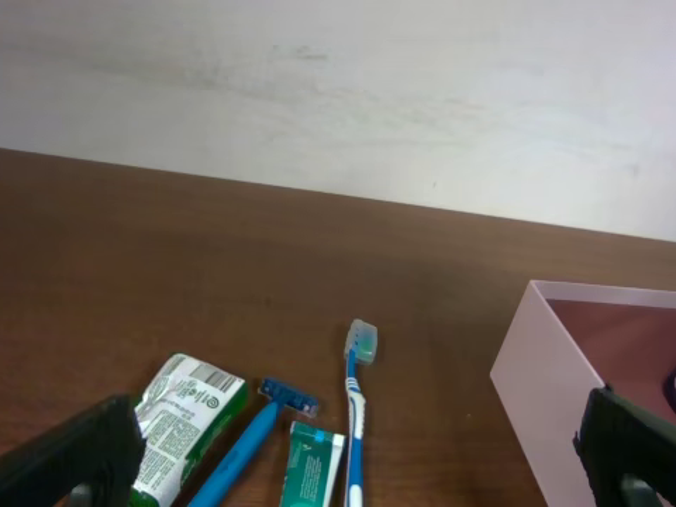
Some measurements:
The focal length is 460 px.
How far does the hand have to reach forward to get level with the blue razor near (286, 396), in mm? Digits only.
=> 157
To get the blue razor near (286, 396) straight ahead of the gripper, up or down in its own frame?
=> down
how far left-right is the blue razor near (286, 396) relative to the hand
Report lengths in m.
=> left: 0.051
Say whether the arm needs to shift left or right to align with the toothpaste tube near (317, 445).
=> left
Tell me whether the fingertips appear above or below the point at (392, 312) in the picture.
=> Below
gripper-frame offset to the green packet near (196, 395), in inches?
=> left: 3.8 / down: 4.5 / forward: 5.1
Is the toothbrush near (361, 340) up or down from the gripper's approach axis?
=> down
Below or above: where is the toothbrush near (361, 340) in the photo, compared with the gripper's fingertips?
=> Above
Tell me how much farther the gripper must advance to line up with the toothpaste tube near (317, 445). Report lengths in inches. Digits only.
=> 4.8
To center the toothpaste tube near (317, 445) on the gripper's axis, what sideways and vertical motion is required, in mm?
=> left: 28 / down: 149
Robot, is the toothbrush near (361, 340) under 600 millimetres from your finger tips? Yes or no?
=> Yes
